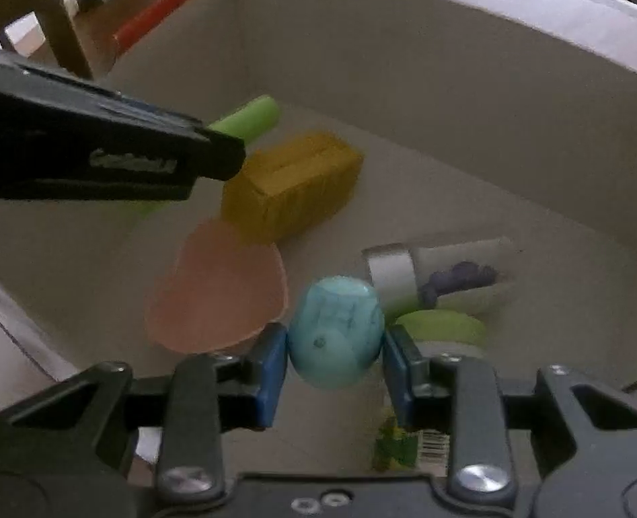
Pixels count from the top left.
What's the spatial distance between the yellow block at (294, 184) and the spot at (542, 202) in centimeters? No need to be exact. 14
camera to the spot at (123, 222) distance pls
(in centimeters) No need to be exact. 28
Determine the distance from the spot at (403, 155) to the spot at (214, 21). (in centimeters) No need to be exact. 14
